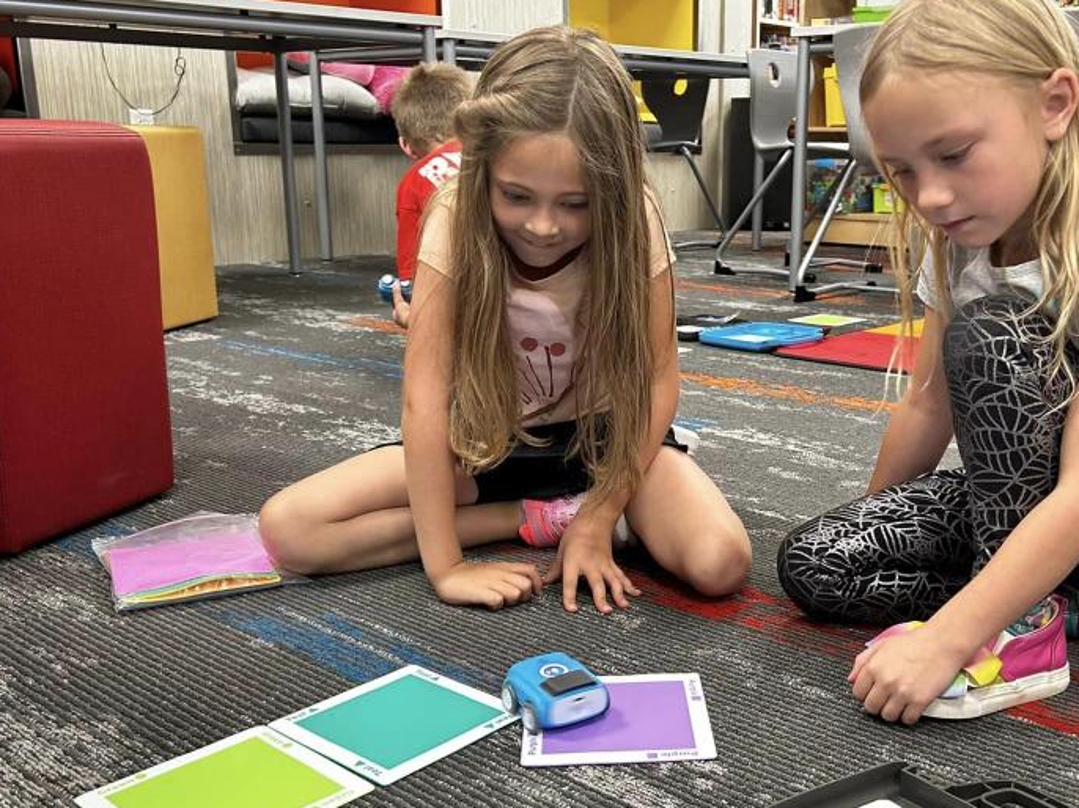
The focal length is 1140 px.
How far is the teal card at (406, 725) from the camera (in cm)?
91.7
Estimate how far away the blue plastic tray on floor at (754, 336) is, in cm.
265.8
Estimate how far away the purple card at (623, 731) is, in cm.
90.7
